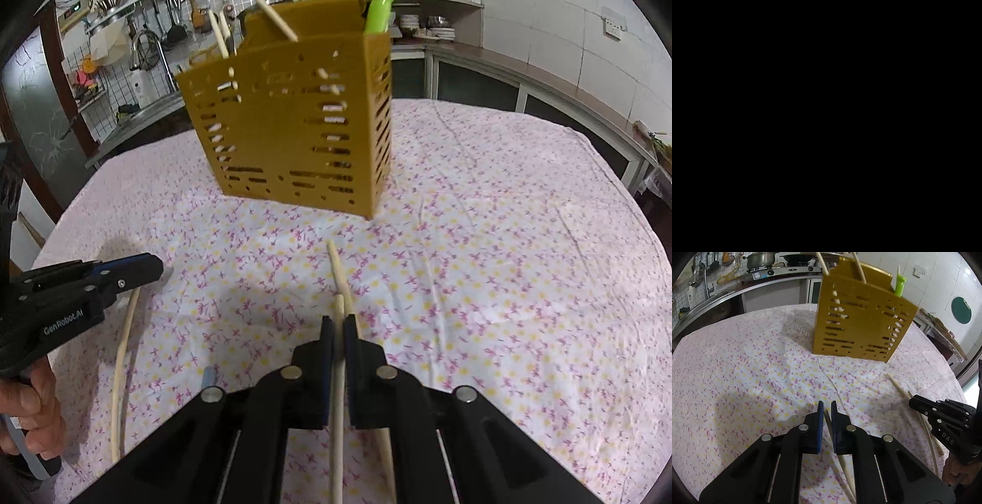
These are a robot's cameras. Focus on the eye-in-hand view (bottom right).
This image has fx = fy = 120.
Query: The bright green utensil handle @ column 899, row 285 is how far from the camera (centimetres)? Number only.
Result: 14.5
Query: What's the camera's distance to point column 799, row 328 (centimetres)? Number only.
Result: 23.4
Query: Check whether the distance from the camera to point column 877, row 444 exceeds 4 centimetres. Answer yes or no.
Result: yes
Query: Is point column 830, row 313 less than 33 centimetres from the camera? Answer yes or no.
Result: yes
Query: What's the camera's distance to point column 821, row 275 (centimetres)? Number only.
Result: 86.4
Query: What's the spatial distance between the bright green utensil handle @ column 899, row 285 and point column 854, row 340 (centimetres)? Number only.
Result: 15.3
